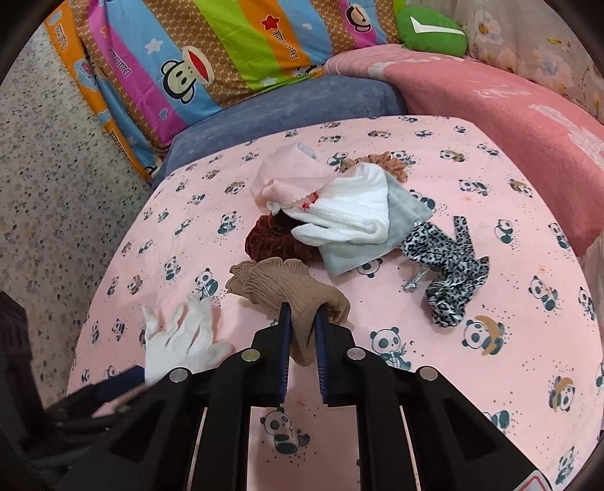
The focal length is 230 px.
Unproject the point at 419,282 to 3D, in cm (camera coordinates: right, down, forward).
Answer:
(8.6, 2.1, 15.8)

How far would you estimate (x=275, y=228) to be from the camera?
0.201 meters

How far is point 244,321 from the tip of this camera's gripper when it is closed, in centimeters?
7.1

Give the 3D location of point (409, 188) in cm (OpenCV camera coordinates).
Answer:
(11.0, -6.9, 21.9)

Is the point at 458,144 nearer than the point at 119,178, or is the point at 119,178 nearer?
the point at 458,144

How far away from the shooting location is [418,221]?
15.7 cm

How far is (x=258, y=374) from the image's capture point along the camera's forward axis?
0.073 m

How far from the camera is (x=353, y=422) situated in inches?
4.51

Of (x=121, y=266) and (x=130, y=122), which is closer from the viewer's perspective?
(x=121, y=266)

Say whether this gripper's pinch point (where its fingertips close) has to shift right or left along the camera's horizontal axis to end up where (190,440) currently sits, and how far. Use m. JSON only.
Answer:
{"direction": "left", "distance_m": 0.037}

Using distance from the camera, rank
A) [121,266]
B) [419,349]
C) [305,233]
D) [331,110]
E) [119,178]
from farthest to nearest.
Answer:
[119,178], [331,110], [121,266], [305,233], [419,349]

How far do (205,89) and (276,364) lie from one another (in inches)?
35.15

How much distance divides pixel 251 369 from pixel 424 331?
117 mm

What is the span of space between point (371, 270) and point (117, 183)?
79.4cm

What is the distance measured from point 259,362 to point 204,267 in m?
0.179

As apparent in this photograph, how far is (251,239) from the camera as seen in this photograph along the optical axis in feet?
0.650

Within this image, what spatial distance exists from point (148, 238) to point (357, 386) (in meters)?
0.362

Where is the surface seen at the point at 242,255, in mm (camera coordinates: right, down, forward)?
(-59, 1, 224)

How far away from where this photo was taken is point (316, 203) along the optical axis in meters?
0.172

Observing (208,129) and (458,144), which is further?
(208,129)

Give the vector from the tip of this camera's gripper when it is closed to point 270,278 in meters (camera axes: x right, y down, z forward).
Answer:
(-0.020, -0.023, 0.002)

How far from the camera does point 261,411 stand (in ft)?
0.434

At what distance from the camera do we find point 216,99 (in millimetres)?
675

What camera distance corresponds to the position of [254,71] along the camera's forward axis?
645 millimetres

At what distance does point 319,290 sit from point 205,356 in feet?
0.388

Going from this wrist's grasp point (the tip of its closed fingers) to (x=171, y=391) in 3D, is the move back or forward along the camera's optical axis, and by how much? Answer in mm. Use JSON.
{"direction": "back", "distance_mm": 72}

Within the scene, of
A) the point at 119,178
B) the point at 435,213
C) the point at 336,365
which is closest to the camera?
the point at 336,365
